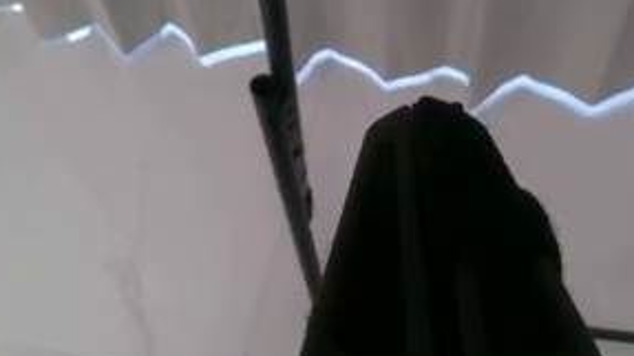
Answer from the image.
the spot at (36, 149) z-depth:
1.49 meters
distance camera to the spot at (56, 290):
1.35 meters
estimated 3D distance, the spot at (36, 149) to the spot at (171, 348):
0.52 meters
real distance the spot at (56, 290) to the spot at (482, 40):
0.91 meters
the spot at (177, 195) camera depth:
1.42 meters
the spot at (482, 40) distance to camera:
1.32 meters
